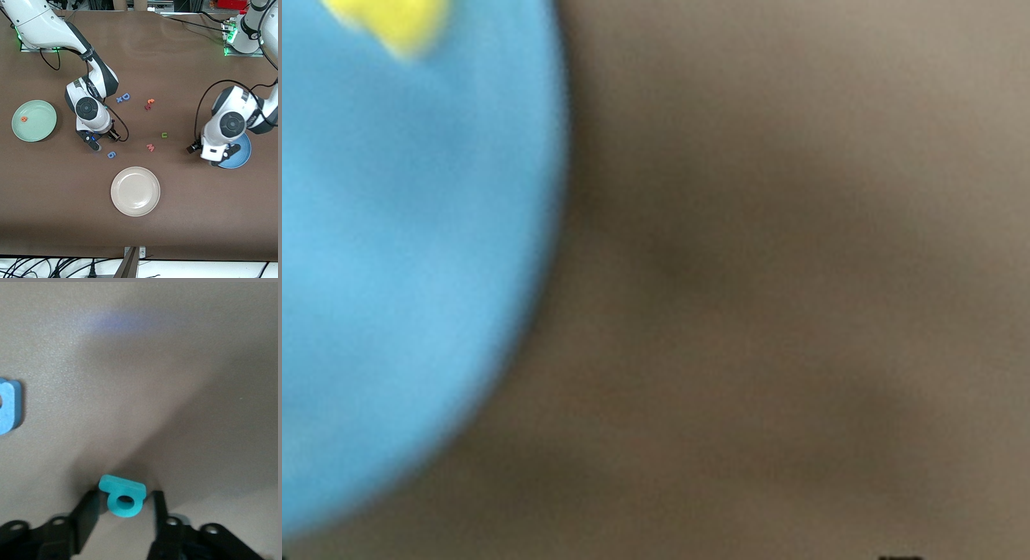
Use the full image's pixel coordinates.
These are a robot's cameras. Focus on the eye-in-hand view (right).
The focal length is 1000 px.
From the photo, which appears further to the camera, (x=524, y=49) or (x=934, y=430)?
(x=934, y=430)

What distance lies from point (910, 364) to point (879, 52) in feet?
0.22

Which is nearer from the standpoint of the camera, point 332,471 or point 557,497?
point 332,471

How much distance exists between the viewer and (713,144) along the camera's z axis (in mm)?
201

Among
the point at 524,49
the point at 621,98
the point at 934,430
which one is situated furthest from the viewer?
the point at 934,430

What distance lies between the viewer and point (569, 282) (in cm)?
21.3

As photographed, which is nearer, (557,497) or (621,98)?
(621,98)

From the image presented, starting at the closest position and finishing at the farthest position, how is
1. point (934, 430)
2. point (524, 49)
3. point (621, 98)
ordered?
point (524, 49) → point (621, 98) → point (934, 430)

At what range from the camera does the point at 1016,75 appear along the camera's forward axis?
0.631ft

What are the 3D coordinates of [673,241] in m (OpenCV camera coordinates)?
(0.004, -0.008, 0.209)

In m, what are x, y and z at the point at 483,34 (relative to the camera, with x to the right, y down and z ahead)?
(-0.033, -0.047, 0.185)

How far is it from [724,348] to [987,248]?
59mm

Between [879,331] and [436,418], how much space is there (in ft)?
0.31

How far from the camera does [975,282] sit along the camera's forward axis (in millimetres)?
207

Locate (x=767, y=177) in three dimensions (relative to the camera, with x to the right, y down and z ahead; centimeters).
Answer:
(2.3, -2.1, 20.3)

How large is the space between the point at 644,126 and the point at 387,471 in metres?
0.09

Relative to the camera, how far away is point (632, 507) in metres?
0.23

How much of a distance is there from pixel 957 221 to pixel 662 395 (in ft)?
0.24

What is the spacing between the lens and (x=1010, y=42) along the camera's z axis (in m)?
0.19

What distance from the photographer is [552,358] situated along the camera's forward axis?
0.722 ft

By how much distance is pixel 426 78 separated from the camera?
0.633 ft

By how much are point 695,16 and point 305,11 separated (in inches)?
3.02

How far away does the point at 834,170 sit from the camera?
0.20 metres
